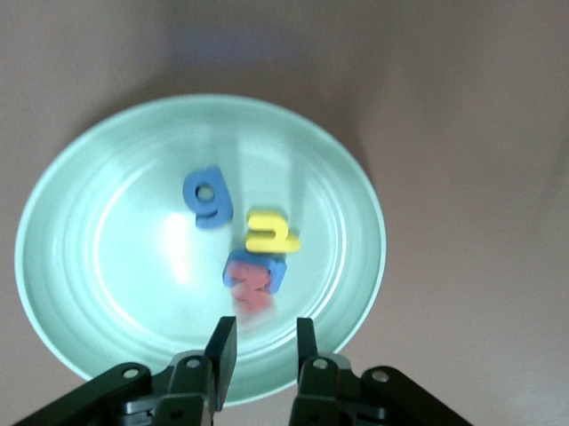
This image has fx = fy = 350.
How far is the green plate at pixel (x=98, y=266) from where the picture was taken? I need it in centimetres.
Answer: approx. 20.0 cm
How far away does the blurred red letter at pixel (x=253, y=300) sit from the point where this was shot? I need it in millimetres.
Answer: approx. 229 mm
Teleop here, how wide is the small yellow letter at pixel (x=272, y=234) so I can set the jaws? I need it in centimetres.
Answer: approx. 2.8 cm
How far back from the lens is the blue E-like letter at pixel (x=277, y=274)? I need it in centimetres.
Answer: approx. 21.7 cm
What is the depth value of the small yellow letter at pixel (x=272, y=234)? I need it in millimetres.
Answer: approx. 211 mm
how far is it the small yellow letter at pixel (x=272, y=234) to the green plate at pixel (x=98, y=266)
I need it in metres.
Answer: approx. 0.104 m
